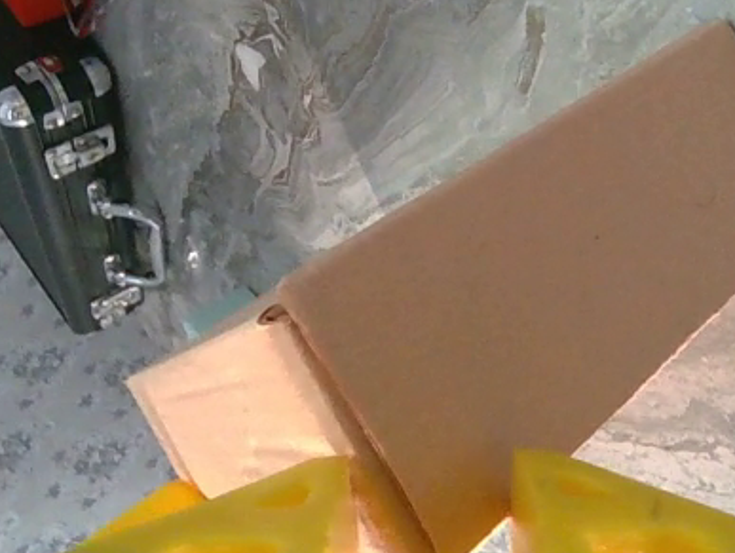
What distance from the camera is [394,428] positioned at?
0.091 metres

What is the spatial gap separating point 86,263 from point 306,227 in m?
0.280

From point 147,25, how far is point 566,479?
1.090ft

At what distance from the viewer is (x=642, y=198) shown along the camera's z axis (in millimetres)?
113

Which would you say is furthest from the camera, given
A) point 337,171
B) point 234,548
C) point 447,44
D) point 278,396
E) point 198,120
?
point 198,120

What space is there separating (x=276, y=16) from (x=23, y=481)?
630mm

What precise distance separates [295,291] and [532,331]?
0.034 m

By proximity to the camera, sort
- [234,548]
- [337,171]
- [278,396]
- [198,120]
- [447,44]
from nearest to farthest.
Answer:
1. [234,548]
2. [278,396]
3. [447,44]
4. [337,171]
5. [198,120]

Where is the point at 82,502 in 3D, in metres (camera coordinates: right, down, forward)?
(-0.267, 0.212, 0.742)

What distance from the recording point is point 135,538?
75 millimetres

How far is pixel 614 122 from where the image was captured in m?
0.112

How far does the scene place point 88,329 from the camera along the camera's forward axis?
2.063ft

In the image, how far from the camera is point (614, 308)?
0.107 meters

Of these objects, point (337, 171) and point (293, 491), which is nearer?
point (293, 491)

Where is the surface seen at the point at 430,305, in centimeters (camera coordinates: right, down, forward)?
(0.8, 0.3, 9.4)

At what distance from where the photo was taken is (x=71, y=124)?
16.62 inches

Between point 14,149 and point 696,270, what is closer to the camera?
point 696,270

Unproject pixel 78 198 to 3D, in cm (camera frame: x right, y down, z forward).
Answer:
(-18.2, -5.0, 48.1)

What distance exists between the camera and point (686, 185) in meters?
0.117

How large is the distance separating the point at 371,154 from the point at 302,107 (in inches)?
1.52

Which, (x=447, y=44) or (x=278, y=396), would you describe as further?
(x=447, y=44)

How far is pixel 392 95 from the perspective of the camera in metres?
0.227
